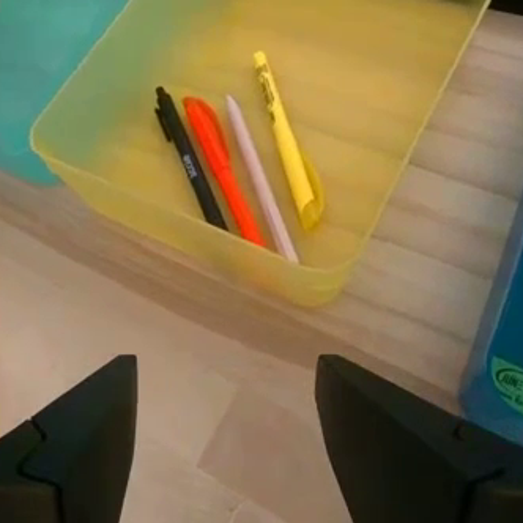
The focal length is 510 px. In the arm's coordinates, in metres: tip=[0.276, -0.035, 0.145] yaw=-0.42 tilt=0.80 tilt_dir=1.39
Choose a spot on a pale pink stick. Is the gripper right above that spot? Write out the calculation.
Pale pink stick: pixel (263, 196)
Where the gripper would land: (287, 450)
Gap right in the image ≈ -0.004 m
Gap up in the image ≈ 0.144 m
Image right, in the arm's axes = (cos(yaw), sin(yaw)) = (cos(-0.42), sin(-0.42)) = (0.913, -0.408)
Image up, in the arm's axes = (-sin(yaw), cos(yaw)) = (0.408, 0.913)
Move = gap right · image right + gap up · image up = -0.004 · (0.913, -0.408) + 0.144 · (0.408, 0.913) = (0.055, 0.133) m
New position = tip + move = (0.276, -0.035) + (0.055, 0.133) = (0.331, 0.098) m
Length of the move = √(0.055² + 0.133²) = 0.144 m
Lined up (within 0.02 m)? 0.144 ≥ 0.02, so no
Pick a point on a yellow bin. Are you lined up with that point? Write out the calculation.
Yellow bin: pixel (317, 95)
Where the gripper would land: (287, 450)
Gap right in the image ≈ 0.035 m
Gap up in the image ≈ 0.221 m
Image right, in the arm's axes = (cos(yaw), sin(yaw)) = (cos(-0.42), sin(-0.42)) = (0.913, -0.408)
Image up, in the arm's axes = (-sin(yaw), cos(yaw)) = (0.408, 0.913)
Move = gap right · image right + gap up · image up = 0.035 · (0.913, -0.408) + 0.221 · (0.408, 0.913) = (0.122, 0.187) m
New position = tip + move = (0.276, -0.035) + (0.122, 0.187) = (0.398, 0.152) m
Length of the move = √(0.122² + 0.187²) = 0.223 m
Lined up (within 0.02 m)? 0.223 ≥ 0.02, so no
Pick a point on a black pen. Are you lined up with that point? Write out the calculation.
Black pen: pixel (186, 155)
Where the gripper would land: (287, 450)
Gap right in the image ≈ -0.050 m
Gap up in the image ≈ 0.178 m
Image right, in the arm's axes = (cos(yaw), sin(yaw)) = (cos(-0.42), sin(-0.42)) = (0.913, -0.408)
Image up, in the arm's axes = (-sin(yaw), cos(yaw)) = (0.408, 0.913)
Move = gap right · image right + gap up · image up = -0.050 · (0.913, -0.408) + 0.178 · (0.408, 0.913) = (0.027, 0.183) m
New position = tip + move = (0.276, -0.035) + (0.027, 0.183) = (0.303, 0.148) m
Length of the move = √(0.027² + 0.183²) = 0.185 m
Lined up (within 0.02 m)? 0.185 ≥ 0.02, so no
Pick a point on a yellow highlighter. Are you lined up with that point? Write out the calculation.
Yellow highlighter: pixel (287, 150)
Where the gripper would land: (287, 450)
Gap right in the image ≈ 0.012 m
Gap up in the image ≈ 0.173 m
Image right, in the arm's axes = (cos(yaw), sin(yaw)) = (cos(-0.42), sin(-0.42)) = (0.913, -0.408)
Image up, in the arm's axes = (-sin(yaw), cos(yaw)) = (0.408, 0.913)
Move = gap right · image right + gap up · image up = 0.012 · (0.913, -0.408) + 0.173 · (0.408, 0.913) = (0.082, 0.153) m
New position = tip + move = (0.276, -0.035) + (0.082, 0.153) = (0.358, 0.118) m
Length of the move = √(0.082² + 0.153²) = 0.174 m
Lined up (within 0.02 m)? 0.174 ≥ 0.02, so no
